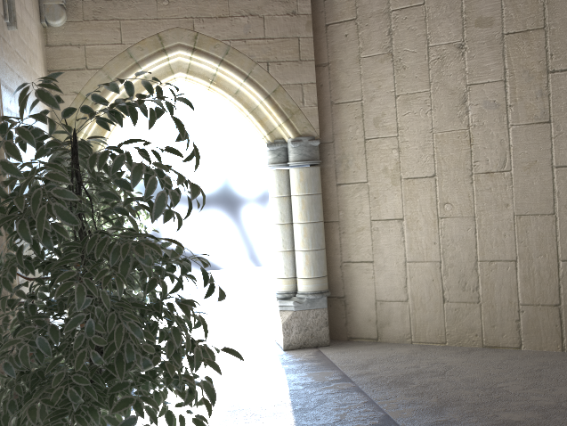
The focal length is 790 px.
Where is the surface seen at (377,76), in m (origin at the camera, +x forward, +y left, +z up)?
(6.50, -0.78, 1.12)

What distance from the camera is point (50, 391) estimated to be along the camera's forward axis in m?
1.92

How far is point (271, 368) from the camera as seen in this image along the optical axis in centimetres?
590

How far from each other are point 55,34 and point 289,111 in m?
1.92

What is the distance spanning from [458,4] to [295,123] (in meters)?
1.59

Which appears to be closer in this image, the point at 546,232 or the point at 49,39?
the point at 546,232

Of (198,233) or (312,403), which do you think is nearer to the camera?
(312,403)

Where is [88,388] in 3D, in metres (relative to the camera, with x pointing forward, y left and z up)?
(1.95, 0.48, -0.43)

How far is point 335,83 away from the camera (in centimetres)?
675

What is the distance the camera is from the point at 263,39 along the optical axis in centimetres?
654

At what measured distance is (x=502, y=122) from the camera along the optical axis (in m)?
5.90

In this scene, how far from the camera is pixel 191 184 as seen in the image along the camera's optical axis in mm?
2075

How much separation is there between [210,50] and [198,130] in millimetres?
1926

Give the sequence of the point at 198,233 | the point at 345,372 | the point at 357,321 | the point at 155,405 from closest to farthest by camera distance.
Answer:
1. the point at 155,405
2. the point at 345,372
3. the point at 357,321
4. the point at 198,233

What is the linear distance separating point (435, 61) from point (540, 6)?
89 cm

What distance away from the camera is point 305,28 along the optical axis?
659 cm

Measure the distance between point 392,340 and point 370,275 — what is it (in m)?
0.58

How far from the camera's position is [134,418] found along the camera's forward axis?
191 cm

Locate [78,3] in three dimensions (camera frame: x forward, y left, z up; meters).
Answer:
(6.32, 1.59, 1.63)

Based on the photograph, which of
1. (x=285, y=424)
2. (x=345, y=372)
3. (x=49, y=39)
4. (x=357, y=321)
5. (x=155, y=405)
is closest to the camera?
(x=155, y=405)

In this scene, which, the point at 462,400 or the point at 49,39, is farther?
the point at 49,39

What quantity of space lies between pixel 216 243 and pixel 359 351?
2.57 m

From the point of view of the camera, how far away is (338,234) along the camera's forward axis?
6.80 m
